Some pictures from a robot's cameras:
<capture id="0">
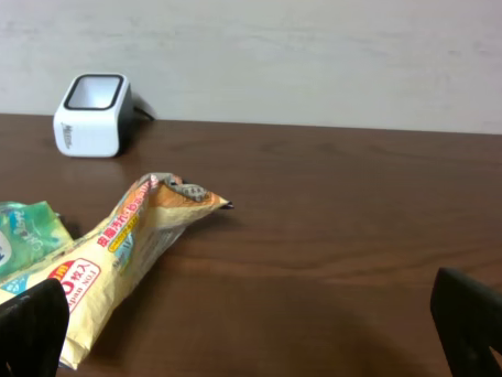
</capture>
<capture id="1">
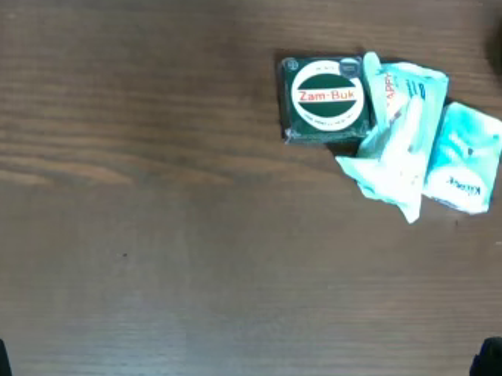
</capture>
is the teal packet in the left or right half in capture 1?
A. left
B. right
B
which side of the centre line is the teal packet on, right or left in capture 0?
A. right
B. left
B
